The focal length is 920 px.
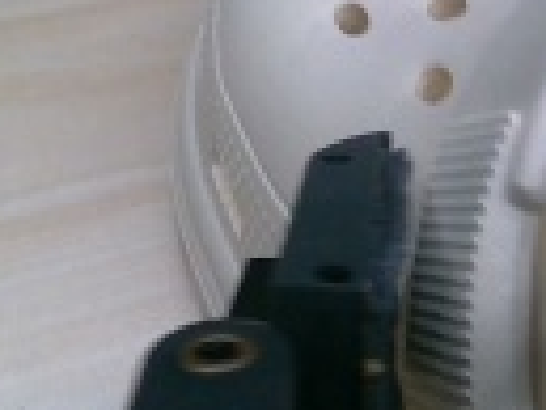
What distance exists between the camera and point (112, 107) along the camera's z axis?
22.6cm

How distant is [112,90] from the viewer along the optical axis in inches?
9.03

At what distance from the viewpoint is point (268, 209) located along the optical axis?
0.499ft

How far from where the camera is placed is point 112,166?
0.21 meters

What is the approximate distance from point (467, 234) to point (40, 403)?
119 mm

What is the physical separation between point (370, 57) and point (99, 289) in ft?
0.27

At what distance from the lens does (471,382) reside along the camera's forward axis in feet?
0.26

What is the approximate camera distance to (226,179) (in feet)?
0.55

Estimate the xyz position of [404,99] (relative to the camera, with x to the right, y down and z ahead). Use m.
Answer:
(0.019, -0.015, 0.132)

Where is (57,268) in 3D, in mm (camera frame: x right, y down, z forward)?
(-43, 13, 199)

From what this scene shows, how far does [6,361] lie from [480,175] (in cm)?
12.8

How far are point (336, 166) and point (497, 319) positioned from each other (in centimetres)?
2.7

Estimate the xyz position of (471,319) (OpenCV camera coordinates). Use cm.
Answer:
(1.8, 1.0, 8.1)

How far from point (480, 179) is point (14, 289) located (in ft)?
0.44

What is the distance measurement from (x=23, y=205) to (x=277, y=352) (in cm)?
14.7

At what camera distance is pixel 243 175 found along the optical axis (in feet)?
0.54

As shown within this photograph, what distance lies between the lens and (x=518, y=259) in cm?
8.0

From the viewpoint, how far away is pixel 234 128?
6.46 inches
